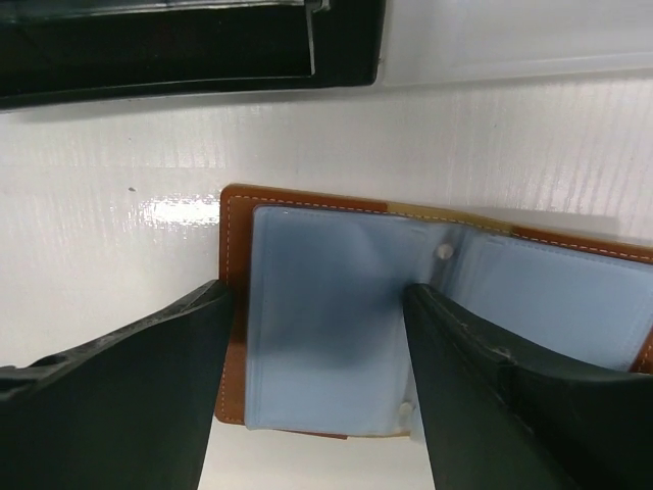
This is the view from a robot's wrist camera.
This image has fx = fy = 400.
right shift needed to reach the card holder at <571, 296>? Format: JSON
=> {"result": true}
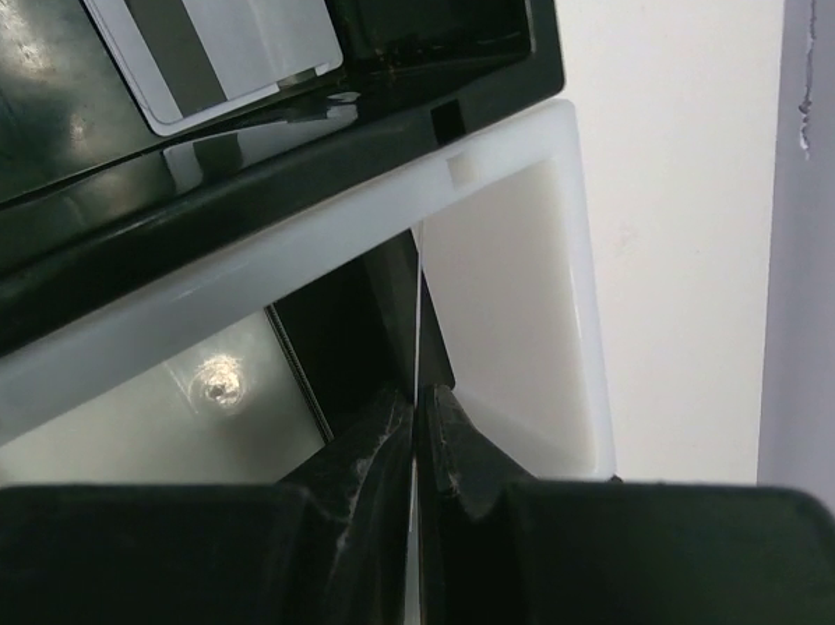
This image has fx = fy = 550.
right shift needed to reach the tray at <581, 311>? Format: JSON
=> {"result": true}
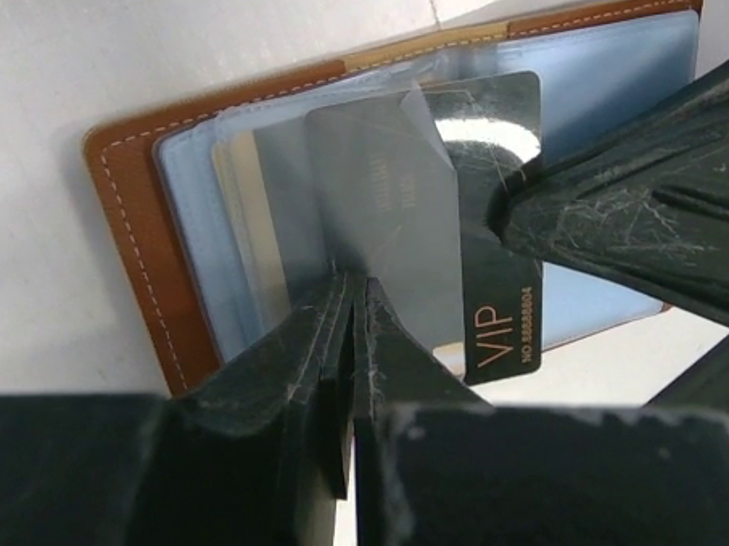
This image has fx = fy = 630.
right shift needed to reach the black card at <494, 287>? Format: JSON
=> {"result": true}
